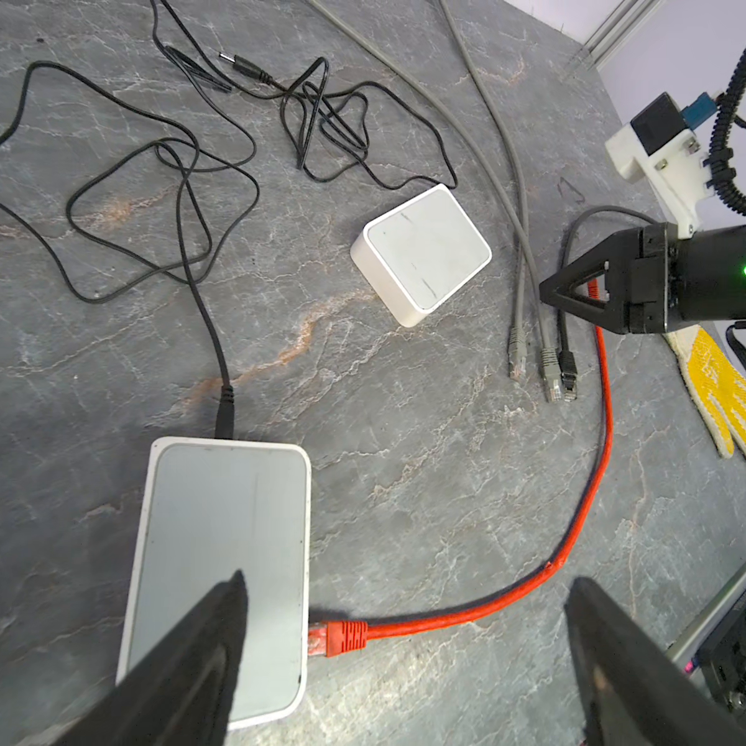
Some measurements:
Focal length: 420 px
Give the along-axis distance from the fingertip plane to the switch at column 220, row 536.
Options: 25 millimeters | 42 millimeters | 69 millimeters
69 millimeters
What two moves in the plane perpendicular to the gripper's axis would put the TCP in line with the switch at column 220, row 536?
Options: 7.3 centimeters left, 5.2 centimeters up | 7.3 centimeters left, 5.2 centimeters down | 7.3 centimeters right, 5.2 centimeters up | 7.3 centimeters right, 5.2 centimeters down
7.3 centimeters left, 5.2 centimeters down
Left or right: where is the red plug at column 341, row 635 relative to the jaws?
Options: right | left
left
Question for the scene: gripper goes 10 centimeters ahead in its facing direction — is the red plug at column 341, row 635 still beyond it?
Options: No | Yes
No
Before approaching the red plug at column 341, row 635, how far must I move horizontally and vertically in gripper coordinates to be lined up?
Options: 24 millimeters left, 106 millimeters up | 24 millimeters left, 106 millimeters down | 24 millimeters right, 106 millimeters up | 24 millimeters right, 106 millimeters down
24 millimeters left, 106 millimeters down
